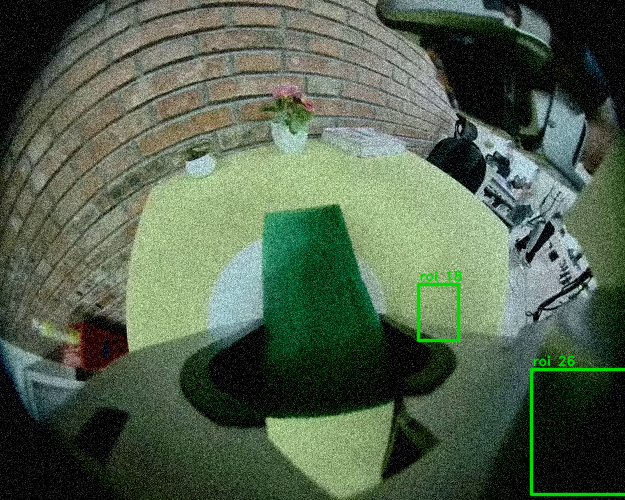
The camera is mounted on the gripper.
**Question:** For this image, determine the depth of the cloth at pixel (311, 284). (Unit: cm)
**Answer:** Roughly 9.9 cm.

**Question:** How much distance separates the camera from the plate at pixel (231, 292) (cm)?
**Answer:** Maybe 11.8 cm.

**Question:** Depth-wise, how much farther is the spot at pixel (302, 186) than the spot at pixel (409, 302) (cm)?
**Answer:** It's 10.0 cm farther away.

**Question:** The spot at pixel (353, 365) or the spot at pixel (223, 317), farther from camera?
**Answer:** The spot at pixel (223, 317) is the farther one.

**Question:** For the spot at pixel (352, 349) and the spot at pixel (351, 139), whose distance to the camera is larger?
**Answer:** It would be the spot at pixel (351, 139).

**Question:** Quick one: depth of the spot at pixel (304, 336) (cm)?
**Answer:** I'd estimate 8.0 cm.

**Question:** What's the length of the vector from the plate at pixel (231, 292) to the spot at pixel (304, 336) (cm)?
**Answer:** 7.9 cm or so.

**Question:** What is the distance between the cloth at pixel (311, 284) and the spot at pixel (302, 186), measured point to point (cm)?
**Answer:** Estimated: 18.7 cm.

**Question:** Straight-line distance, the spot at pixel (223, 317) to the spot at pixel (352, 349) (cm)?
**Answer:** About 10.3 cm.

